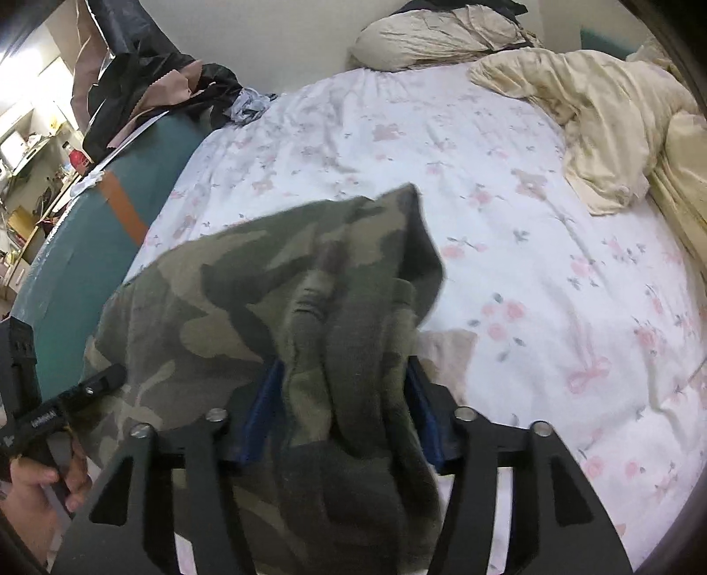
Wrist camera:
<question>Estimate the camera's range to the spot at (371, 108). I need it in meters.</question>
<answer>0.457</answer>
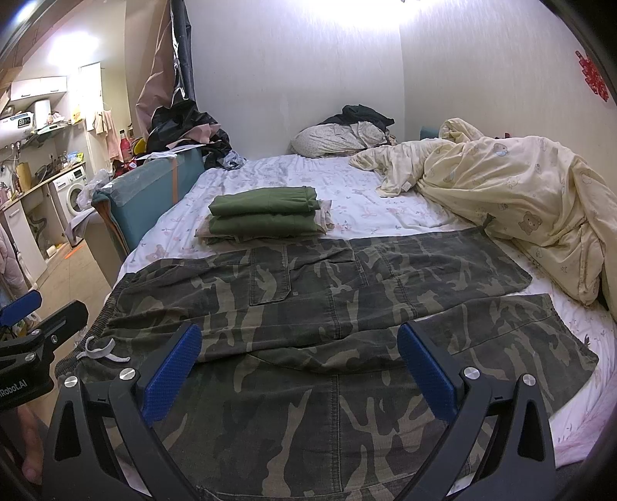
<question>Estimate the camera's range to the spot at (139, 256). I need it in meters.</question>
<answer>0.520</answer>
